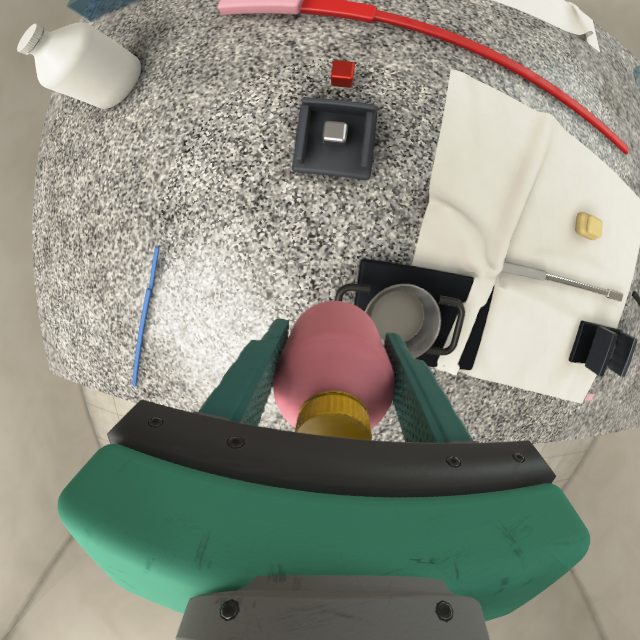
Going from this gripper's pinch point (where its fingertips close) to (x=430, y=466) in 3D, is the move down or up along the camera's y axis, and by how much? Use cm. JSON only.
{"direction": "down", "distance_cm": 2.3}

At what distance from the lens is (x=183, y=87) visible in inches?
12.05

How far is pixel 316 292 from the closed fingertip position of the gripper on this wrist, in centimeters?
19.3

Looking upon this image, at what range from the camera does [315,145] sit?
1.035ft

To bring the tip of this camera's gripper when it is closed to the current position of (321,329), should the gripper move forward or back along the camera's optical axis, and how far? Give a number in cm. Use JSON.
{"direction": "back", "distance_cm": 5.2}

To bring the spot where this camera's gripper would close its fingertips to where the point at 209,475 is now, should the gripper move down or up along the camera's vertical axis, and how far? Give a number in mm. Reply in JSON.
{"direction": "down", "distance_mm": 19}

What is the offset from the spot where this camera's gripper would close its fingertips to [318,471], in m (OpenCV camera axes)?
(-0.012, 0.020, -0.145)

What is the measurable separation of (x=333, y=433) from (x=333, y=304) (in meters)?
0.11

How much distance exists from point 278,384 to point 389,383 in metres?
0.06

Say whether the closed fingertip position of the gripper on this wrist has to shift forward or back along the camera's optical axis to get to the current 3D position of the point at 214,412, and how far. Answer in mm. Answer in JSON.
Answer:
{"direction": "back", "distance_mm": 114}

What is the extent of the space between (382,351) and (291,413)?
59 millimetres

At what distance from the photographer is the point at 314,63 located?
29.4 centimetres

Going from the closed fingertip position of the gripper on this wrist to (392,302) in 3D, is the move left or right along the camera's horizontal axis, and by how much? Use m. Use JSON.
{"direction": "right", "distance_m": 0.082}

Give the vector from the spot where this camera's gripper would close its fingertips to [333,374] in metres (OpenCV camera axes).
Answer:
(-0.005, 0.010, -0.071)

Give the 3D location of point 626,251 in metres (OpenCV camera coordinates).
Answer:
(0.605, -0.135, 0.330)

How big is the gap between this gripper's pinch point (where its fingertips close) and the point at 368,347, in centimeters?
6.2

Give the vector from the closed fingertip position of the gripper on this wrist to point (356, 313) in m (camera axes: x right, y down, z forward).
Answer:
(0.013, -0.020, -0.013)

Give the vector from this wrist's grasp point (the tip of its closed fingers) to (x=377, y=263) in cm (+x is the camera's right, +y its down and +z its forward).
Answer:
(6.2, -8.7, 15.2)

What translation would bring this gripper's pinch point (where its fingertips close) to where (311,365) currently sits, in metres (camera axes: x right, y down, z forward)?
(-0.016, 0.007, -0.067)

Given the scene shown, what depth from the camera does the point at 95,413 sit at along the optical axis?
1.45m
